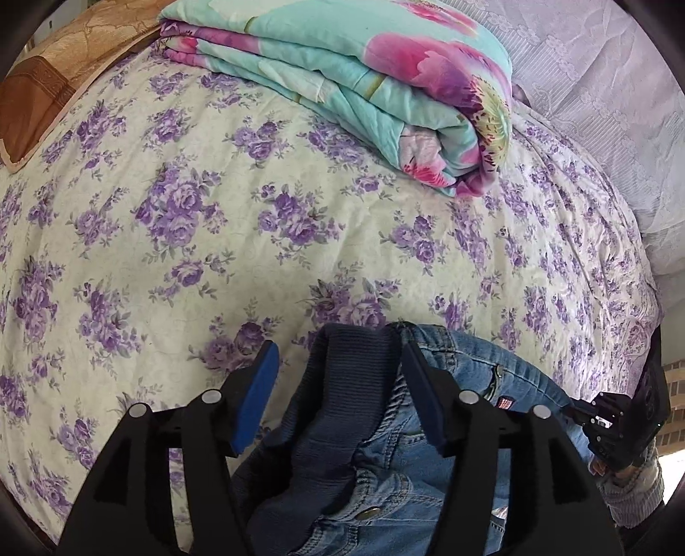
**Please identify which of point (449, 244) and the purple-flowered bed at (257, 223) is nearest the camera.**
the purple-flowered bed at (257, 223)

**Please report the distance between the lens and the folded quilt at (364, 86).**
approx. 17.9 cm

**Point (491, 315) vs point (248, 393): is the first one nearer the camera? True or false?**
false

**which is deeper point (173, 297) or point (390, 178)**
point (390, 178)

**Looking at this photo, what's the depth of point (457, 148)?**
approx. 18.8 cm

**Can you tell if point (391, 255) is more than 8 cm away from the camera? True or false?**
true

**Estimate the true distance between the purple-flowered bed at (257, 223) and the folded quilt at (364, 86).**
approx. 14.8 cm

